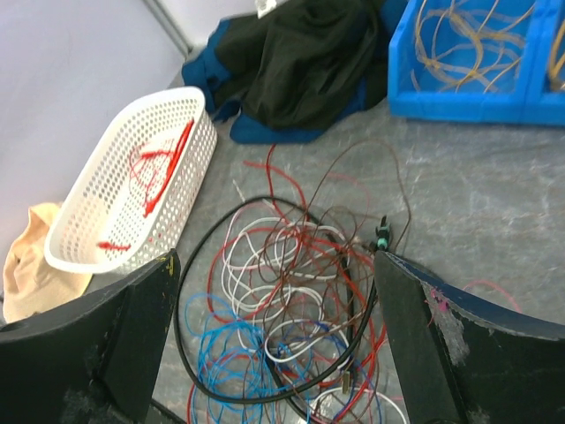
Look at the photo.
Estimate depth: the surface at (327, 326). 38.6 centimeters
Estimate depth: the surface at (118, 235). 62.5 centimeters
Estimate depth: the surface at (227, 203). 55.8 centimeters
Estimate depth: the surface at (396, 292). 12.2 centimeters
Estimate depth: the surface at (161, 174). 66.0 centimeters
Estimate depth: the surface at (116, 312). 9.2 centimeters
